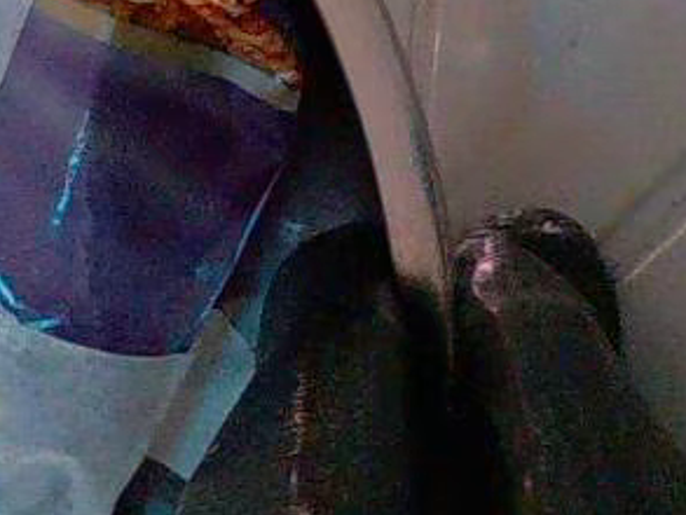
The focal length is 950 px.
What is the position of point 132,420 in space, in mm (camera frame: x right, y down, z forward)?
(-23, 18, 104)

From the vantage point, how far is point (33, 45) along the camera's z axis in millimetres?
96

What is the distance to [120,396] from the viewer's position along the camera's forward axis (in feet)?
0.34

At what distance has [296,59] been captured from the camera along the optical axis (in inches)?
3.99

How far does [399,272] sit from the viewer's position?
101mm

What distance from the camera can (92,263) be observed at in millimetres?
99

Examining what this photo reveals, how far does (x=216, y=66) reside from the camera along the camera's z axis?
0.10m

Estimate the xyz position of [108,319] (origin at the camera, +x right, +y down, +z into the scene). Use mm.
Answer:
(-25, 7, 101)

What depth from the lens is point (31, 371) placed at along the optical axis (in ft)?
0.34

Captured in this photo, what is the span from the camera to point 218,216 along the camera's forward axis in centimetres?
10.7

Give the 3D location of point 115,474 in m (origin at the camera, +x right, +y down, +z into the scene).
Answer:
(-0.025, 0.024, 0.107)

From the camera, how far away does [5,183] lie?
100 millimetres
